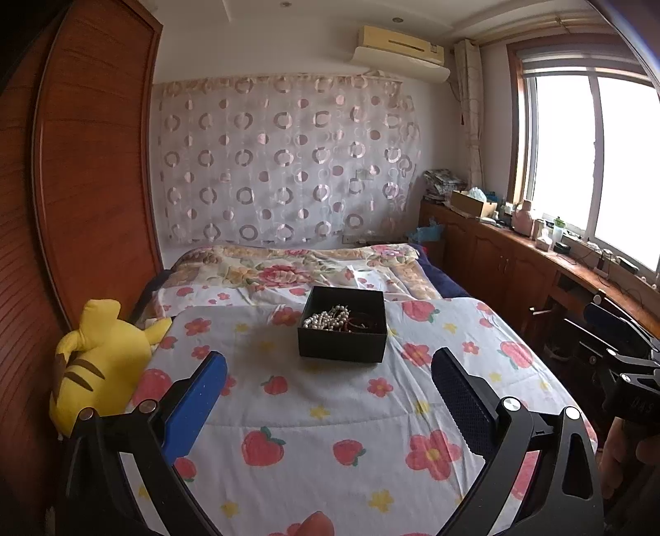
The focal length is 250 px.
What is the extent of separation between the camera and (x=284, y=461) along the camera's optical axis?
0.721 feet

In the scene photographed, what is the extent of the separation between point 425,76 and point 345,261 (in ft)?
6.30

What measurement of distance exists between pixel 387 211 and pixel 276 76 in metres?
1.56

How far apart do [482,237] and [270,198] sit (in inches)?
65.69

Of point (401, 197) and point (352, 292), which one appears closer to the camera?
point (352, 292)

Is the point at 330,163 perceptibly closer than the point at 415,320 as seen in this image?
No

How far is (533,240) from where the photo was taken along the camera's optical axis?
1.27 meters

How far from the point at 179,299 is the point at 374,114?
200.4 centimetres

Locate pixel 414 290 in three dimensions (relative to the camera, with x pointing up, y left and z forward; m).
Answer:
(-0.043, -0.388, 1.119)

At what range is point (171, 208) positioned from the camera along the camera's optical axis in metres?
1.83

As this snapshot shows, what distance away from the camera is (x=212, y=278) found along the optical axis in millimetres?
1100

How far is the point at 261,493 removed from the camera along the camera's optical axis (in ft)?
0.59

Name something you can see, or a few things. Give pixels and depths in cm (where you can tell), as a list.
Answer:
- folded floral quilt (296, 273): 125.7 cm
- wooden counter (536, 264): 107.7 cm
- yellow plush toy (102, 362)
- flowered bedspread (331, 412): 28.5 cm
- wooden wardrobe (82, 186)
- white pearl strand (326, 319)

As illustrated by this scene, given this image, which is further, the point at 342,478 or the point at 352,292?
the point at 352,292

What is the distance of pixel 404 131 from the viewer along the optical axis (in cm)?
189.7

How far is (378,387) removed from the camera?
0.32m

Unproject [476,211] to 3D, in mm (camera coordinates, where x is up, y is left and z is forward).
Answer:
(510, -1078, 1588)

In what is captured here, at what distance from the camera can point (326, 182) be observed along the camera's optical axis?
6.637 ft
